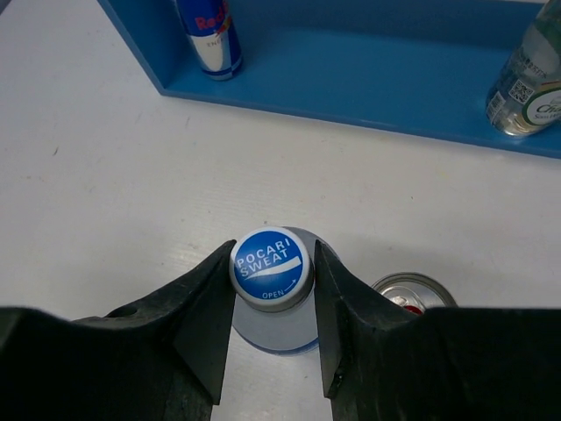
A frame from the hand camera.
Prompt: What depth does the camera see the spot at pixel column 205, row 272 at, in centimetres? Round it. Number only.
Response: 10

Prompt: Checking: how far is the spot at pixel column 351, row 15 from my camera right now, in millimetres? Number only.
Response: 424

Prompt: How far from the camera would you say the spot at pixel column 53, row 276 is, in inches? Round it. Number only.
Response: 14

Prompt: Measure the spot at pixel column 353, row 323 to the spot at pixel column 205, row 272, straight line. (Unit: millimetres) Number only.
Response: 55

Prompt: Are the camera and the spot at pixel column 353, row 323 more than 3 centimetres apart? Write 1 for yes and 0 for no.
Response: 1

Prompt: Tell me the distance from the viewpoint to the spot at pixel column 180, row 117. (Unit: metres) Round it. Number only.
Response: 0.41

